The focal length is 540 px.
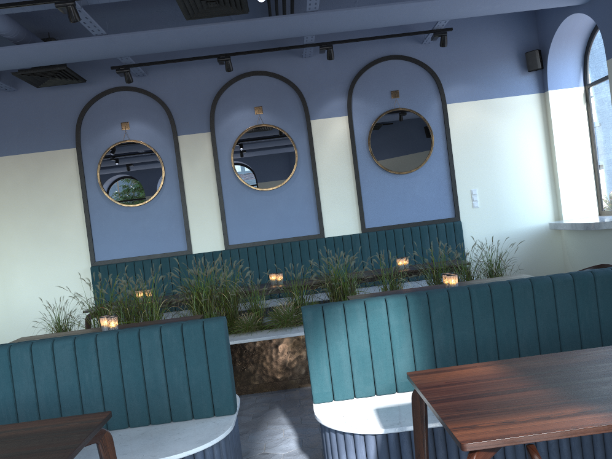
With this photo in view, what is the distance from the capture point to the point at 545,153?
23.4 feet

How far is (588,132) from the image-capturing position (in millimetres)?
7042

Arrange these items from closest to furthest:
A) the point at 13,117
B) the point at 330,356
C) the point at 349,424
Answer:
the point at 349,424, the point at 330,356, the point at 13,117

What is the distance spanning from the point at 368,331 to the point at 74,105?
18.7 ft

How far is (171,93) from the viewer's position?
6.99 meters

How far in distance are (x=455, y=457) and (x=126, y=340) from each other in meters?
1.68

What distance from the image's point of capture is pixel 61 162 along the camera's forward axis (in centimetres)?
696

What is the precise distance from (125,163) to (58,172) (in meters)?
0.86

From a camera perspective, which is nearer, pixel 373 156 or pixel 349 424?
pixel 349 424

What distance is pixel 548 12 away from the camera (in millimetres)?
6780

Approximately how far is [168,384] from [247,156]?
457cm

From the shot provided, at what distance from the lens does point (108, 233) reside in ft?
22.9

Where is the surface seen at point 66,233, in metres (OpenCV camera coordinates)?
(-3.07, 0.05, 6.97)

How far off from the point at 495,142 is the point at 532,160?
21.2 inches

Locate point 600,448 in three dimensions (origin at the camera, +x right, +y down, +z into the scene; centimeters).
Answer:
(131, 98, 243)

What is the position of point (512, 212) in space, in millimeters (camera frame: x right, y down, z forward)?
(2706, -225, 7138)

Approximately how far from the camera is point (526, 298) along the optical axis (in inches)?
112

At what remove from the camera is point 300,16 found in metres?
5.50

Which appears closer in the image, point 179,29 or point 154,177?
point 179,29

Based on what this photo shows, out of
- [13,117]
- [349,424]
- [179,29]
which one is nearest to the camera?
[349,424]

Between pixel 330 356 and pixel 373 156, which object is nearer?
pixel 330 356

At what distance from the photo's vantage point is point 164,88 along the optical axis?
6988 mm

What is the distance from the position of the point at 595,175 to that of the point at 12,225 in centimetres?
751
